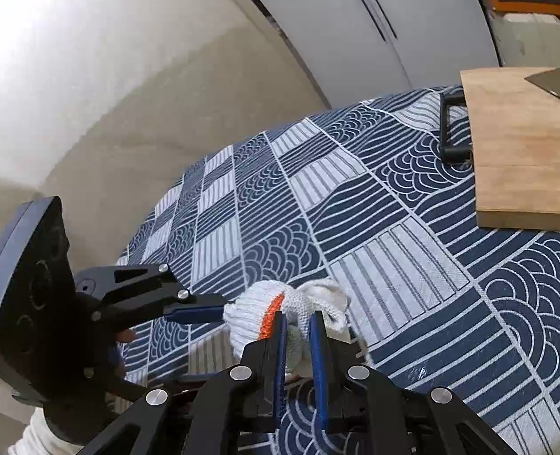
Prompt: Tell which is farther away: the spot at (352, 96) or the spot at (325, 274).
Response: the spot at (352, 96)

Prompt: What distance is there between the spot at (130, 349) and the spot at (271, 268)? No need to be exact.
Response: 22 cm

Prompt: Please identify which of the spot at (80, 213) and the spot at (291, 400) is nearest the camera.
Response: the spot at (291, 400)

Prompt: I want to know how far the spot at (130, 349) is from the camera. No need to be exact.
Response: 29 cm

